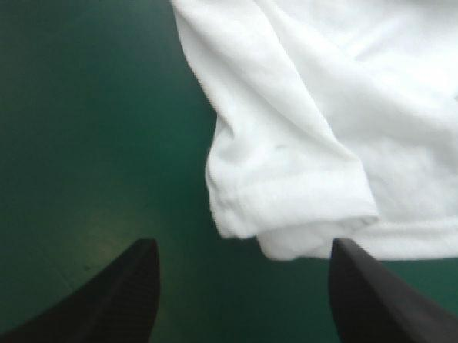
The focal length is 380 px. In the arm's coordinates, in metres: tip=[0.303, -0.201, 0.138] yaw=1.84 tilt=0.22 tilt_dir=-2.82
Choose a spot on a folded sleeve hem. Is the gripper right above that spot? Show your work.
Folded sleeve hem: at (296, 208)
Spot straight below the gripper: (247, 228)
Offset right in the picture: about 0.021 m
Offset up in the picture: about 0.008 m
Picture right, in the arm's axes = (cos(yaw), sin(yaw)) = (cos(1.84), sin(1.84)) = (-0.266, 0.964)
Picture up, in the arm's axes = (-sin(yaw), cos(yaw)) = (-0.964, -0.266)
Move = offset right * picture right + offset up * picture up = 0.021 * (-0.266, 0.964) + 0.008 * (-0.964, -0.266) = (-0.013, 0.018) m
Goal = tip + move = (0.303, -0.201) + (-0.013, 0.018) = (0.290, -0.183) m
Distance to move = sqrt((-0.013)^2 + 0.018^2) = 0.022 m
Lined up (within 0.02 m)? 0.022 >= 0.02, so no
